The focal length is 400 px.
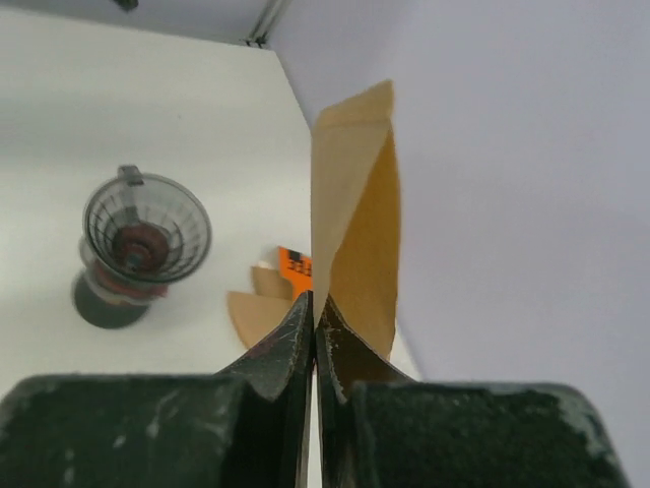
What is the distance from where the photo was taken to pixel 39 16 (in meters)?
0.583

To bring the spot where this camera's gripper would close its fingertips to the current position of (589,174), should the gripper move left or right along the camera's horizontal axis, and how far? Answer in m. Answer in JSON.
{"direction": "right", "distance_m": 0.335}

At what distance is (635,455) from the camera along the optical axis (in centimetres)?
51.1

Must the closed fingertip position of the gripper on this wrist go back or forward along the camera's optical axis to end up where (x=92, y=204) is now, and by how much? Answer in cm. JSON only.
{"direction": "forward", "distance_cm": 17.6}

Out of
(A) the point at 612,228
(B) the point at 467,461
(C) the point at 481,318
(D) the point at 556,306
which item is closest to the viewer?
(B) the point at 467,461

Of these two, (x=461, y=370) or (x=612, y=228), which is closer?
(x=612, y=228)

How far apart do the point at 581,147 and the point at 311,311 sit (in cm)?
51.6

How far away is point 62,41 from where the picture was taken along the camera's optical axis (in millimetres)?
590

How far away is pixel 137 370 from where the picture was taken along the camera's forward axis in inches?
18.80

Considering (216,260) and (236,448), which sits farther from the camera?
(216,260)

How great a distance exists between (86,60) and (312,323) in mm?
681

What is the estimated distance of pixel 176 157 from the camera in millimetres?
624

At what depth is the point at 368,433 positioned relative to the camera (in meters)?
0.032

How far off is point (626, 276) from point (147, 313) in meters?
0.601

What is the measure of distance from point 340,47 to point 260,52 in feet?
0.651

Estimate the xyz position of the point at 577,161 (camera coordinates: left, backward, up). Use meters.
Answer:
(-0.320, -0.499, 0.109)

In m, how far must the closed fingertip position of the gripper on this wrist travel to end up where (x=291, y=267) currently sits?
0.447

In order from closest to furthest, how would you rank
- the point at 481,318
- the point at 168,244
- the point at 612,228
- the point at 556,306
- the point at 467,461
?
the point at 467,461, the point at 168,244, the point at 612,228, the point at 556,306, the point at 481,318

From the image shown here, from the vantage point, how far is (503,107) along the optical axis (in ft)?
1.812

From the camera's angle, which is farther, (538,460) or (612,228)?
(612,228)

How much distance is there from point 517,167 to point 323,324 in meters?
0.537

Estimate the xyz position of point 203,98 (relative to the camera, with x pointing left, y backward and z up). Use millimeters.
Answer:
(216, -704, 265)

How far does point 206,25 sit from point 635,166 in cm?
80.2

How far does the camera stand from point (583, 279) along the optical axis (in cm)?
51.8

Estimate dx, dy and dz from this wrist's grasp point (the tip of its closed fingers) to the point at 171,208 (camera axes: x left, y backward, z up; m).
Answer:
(0.144, -0.231, 0.057)

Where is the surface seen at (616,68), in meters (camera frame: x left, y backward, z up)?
(-0.338, -0.456, 0.207)

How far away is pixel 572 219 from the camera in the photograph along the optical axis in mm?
515
